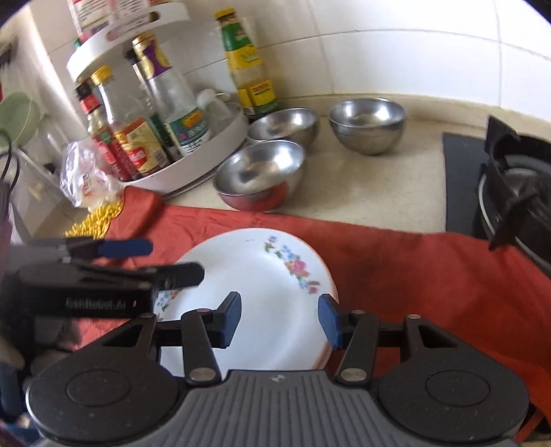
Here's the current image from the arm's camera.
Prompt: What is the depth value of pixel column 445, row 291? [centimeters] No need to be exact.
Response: 16 cm

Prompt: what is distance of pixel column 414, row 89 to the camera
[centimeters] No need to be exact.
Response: 36 cm

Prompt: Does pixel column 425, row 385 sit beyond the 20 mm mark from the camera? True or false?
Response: true

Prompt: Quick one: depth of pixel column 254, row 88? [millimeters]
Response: 431 mm

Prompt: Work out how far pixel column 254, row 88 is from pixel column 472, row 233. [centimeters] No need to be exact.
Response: 42 cm

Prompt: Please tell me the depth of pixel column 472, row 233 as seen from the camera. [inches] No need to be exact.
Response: 8 in

